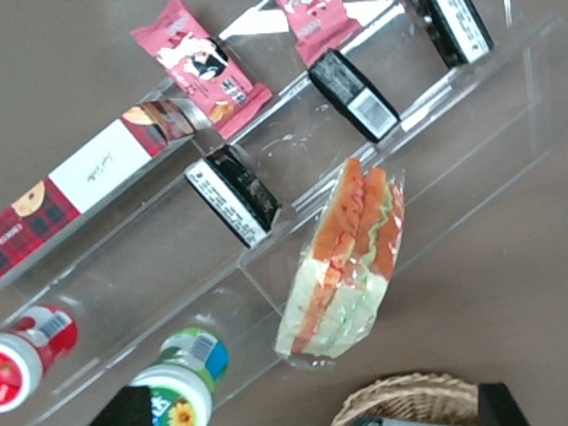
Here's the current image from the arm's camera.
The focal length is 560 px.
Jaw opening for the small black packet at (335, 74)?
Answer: 3.1 cm.
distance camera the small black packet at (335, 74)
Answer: 39.7 cm.
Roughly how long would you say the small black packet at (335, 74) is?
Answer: 7.2 cm.
